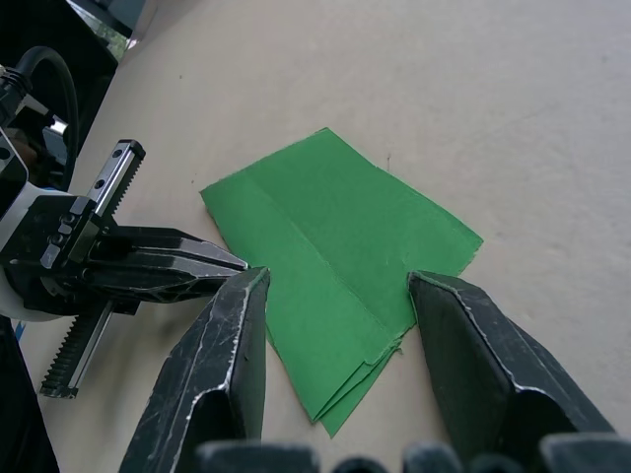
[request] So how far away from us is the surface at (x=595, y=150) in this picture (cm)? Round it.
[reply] 9
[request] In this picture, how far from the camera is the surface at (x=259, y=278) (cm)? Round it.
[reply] 9
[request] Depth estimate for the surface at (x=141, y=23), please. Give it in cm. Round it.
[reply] 54
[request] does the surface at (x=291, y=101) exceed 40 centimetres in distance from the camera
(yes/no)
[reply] no
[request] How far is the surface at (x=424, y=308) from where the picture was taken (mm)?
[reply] 89
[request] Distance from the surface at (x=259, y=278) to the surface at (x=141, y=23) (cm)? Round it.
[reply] 60
